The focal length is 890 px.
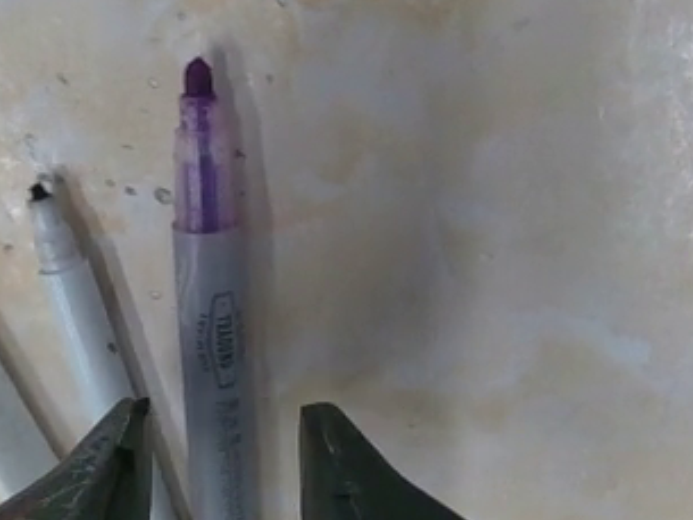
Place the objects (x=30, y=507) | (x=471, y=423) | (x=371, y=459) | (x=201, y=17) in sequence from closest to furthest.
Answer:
1. (x=30, y=507)
2. (x=371, y=459)
3. (x=201, y=17)
4. (x=471, y=423)

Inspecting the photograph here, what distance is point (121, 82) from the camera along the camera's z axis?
14.1cm

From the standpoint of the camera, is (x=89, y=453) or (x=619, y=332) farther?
(x=619, y=332)

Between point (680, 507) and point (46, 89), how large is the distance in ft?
0.419

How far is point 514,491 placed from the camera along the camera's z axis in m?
0.159

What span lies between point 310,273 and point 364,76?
3.4cm

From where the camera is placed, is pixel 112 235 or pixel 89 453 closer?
pixel 89 453

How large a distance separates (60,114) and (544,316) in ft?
0.280

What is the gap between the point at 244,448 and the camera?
0.515 feet

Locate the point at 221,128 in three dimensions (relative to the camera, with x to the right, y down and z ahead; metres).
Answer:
(-0.019, -0.020, 0.137)

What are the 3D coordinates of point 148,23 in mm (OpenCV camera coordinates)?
(-31, -37, 137)

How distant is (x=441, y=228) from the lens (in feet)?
0.469

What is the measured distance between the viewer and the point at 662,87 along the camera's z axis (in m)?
0.131

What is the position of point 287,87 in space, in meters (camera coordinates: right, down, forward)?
(-0.009, -0.026, 0.138)

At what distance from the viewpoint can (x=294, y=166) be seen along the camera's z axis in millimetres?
142

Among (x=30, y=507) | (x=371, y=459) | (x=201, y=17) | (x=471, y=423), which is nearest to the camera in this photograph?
(x=30, y=507)

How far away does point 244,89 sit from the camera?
0.455 ft

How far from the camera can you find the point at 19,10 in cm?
13.8

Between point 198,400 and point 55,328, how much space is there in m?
0.031

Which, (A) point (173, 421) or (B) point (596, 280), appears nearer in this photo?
(B) point (596, 280)

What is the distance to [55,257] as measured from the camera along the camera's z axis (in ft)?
0.482

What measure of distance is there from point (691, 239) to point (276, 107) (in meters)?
0.066

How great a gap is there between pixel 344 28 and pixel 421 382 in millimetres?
60
